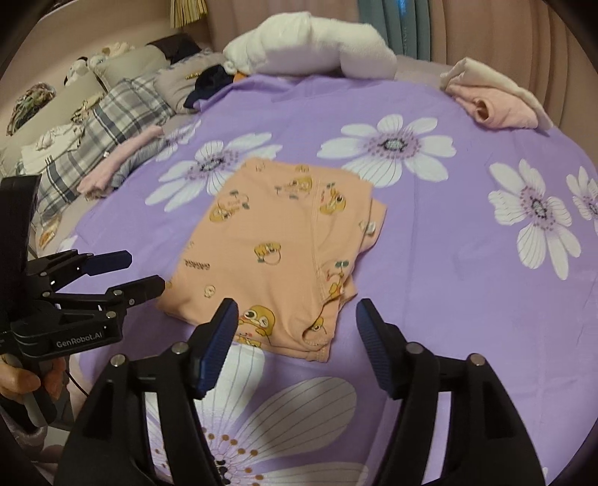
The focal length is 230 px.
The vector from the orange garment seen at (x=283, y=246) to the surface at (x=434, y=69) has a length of one hundred one centimetres.
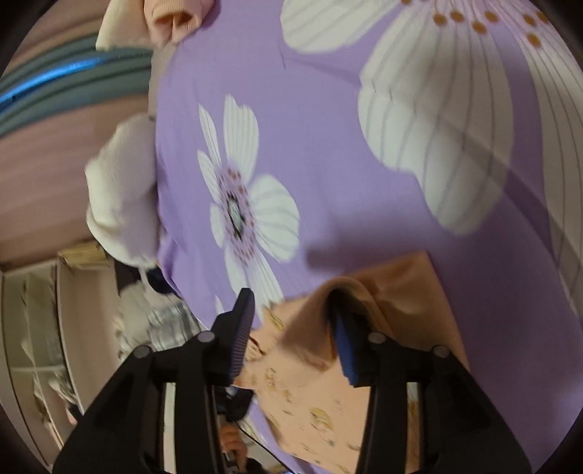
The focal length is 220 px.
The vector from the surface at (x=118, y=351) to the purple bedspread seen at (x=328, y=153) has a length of one hundred eighty-four centimetres.
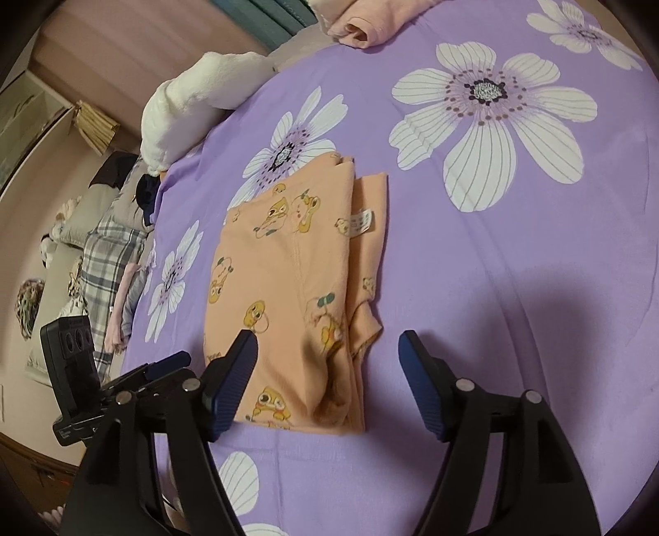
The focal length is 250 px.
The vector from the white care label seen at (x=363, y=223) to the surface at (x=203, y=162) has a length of fifty-five centimetres.
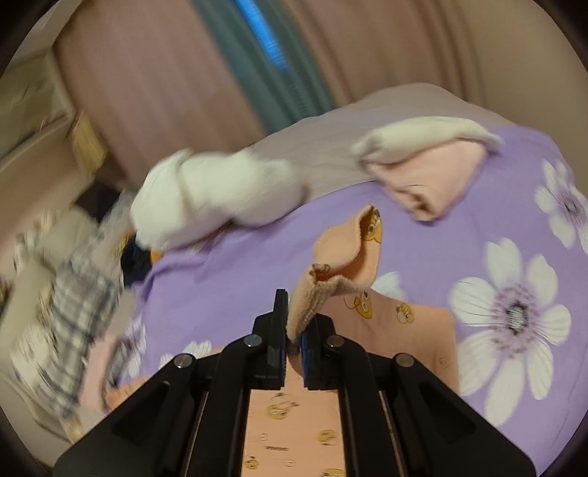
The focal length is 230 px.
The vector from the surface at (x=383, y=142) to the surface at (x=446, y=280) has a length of twenty-six centimetres.
